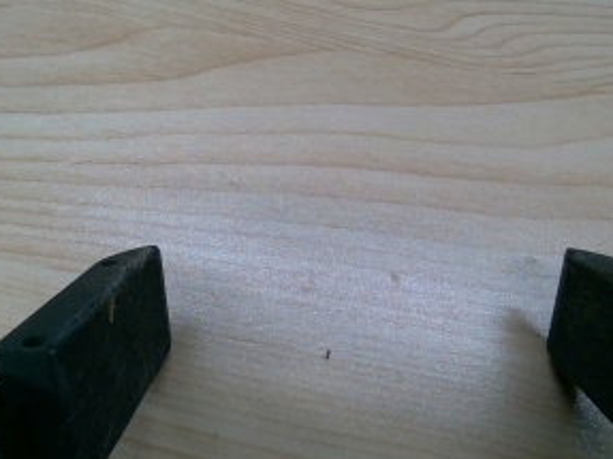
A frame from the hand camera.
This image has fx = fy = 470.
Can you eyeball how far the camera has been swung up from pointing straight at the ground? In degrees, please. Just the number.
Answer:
31
